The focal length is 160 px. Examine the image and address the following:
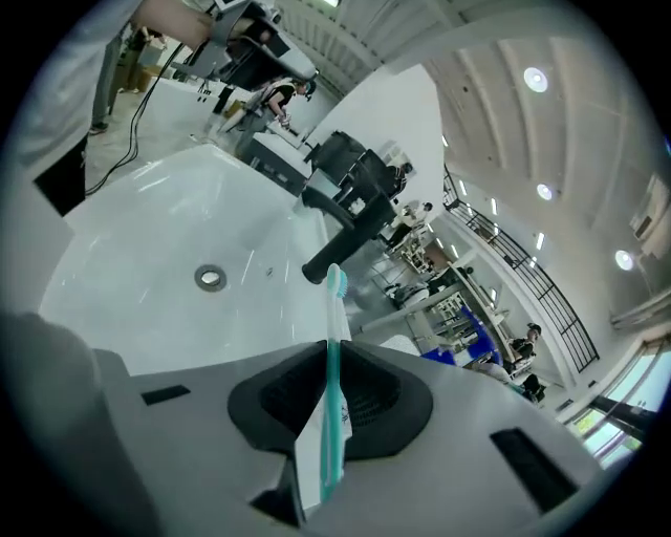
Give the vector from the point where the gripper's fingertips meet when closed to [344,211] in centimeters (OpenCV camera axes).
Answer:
(1.9, -12.4, 9.8)

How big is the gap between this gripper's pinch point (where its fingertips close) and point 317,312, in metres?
0.132

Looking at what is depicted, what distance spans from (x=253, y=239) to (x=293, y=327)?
0.760 ft

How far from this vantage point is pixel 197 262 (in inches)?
9.49

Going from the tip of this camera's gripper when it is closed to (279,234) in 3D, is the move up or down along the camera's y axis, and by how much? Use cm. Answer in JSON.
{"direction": "up", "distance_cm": 11.9}

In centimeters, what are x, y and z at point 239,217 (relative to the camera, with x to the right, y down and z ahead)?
(-22.1, -10.8, 32.4)

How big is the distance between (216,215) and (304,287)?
0.265 m

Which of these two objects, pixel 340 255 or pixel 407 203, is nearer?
pixel 340 255

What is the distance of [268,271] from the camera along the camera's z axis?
263mm

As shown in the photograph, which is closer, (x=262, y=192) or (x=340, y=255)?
(x=340, y=255)

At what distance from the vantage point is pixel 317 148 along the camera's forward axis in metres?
0.996

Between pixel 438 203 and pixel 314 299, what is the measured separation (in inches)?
206.87

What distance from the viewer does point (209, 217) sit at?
0.286m

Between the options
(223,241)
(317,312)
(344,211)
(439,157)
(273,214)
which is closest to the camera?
(344,211)

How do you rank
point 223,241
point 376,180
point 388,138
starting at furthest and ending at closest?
1. point 388,138
2. point 376,180
3. point 223,241

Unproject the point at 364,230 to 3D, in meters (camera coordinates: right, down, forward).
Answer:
(0.040, -0.048, 0.214)

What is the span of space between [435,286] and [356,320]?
2508mm

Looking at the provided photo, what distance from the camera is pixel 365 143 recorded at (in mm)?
2596

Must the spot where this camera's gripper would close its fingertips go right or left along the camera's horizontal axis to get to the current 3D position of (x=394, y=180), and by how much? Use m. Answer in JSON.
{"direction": "right", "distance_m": 0.637}

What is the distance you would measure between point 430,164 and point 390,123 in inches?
57.20

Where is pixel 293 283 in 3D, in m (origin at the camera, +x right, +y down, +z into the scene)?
(-0.068, 0.031, 0.247)

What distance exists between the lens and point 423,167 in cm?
313.7

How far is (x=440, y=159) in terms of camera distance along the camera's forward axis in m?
3.065

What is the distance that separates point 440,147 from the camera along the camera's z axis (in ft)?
9.294

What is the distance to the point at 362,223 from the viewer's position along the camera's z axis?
21.2 centimetres

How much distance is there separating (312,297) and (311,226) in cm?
22.1

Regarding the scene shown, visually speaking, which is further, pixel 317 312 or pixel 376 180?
pixel 376 180
